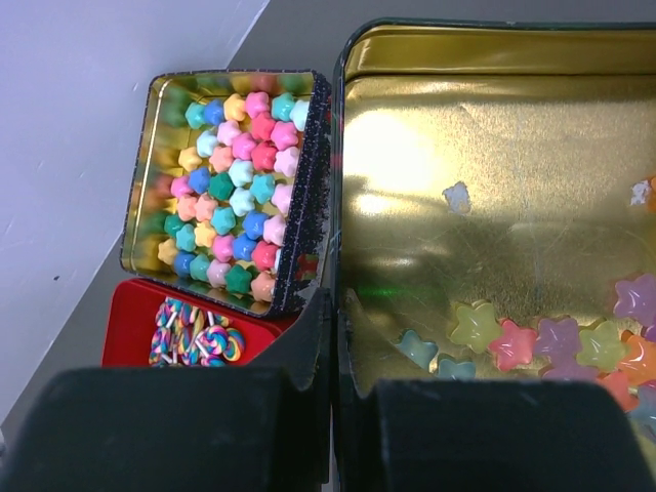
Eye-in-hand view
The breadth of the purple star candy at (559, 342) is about 1.9 centimetres.
